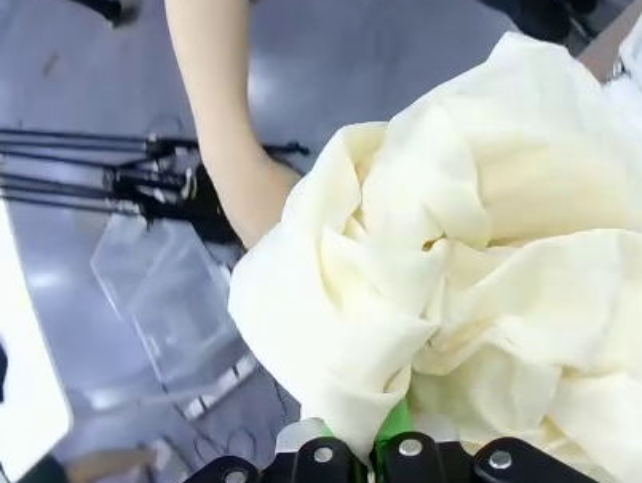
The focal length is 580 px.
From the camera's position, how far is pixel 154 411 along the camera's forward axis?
8.191 feet

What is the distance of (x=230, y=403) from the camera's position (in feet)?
7.26

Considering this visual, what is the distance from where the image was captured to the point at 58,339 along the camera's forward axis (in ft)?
9.81

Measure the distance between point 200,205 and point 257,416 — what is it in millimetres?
1043

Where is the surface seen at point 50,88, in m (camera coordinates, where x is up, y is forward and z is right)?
(0.881, 3.090, -1.608)

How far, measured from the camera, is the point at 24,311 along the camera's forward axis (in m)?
1.53

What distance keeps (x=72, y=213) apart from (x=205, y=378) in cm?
125.0

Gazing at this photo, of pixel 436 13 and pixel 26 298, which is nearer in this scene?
pixel 26 298

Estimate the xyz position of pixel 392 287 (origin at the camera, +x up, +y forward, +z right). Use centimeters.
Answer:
(-1.0, 12.1, 1.5)

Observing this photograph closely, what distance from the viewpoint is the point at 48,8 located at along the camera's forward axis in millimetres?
3183

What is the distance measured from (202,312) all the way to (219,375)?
0.842ft

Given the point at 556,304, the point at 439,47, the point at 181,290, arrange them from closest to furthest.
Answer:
the point at 556,304 < the point at 439,47 < the point at 181,290

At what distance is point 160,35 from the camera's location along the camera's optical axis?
8.213ft

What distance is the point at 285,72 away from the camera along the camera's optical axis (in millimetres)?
2070

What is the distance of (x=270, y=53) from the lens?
6.929 ft

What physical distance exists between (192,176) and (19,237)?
2.44m

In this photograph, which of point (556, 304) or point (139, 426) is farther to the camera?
point (139, 426)
